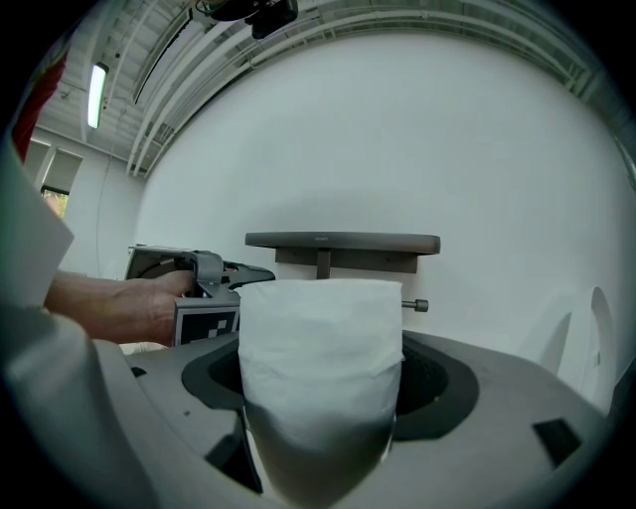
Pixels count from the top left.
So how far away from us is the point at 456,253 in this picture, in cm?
20.5 cm, roughly.
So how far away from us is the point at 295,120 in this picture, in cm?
36.0 cm, roughly.
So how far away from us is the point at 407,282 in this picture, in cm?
23.1 cm, roughly.
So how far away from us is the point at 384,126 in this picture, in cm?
26.8 cm, roughly.
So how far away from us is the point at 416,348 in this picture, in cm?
6.2 cm, roughly.
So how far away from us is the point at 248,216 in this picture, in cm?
37.0 cm, roughly.
